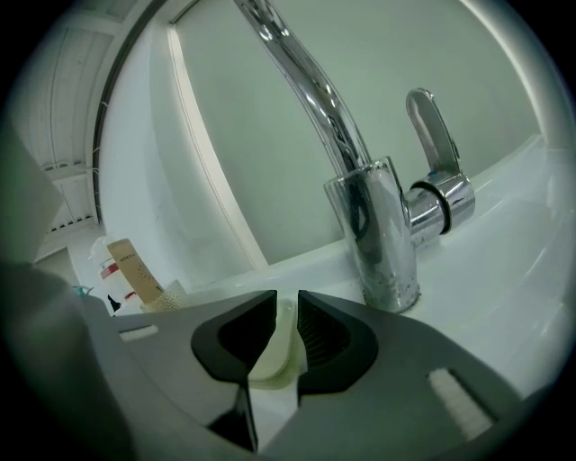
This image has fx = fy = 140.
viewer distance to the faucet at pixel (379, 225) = 6.9 centimetres
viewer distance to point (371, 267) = 8.0 centimetres
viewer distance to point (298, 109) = 24.1 centimetres
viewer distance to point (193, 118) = 27.9 centimetres
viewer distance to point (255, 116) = 26.9 centimetres
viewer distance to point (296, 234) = 32.5 centimetres
